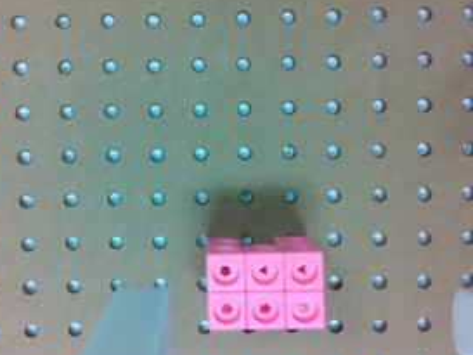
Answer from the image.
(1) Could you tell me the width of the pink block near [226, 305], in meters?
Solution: 0.018m.
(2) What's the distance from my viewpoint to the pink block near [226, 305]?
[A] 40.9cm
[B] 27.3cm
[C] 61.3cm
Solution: [B] 27.3cm
